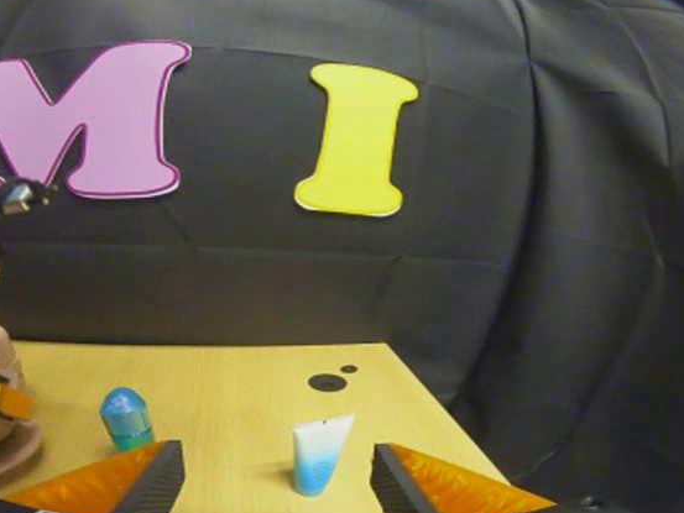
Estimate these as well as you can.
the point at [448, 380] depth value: 0.793 metres.
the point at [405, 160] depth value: 0.618 metres.
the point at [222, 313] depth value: 0.577 metres.
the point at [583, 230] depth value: 0.645 metres.
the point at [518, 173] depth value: 0.721 metres.
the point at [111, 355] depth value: 0.512 metres.
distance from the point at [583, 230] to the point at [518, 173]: 0.178 metres.
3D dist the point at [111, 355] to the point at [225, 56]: 0.542 metres.
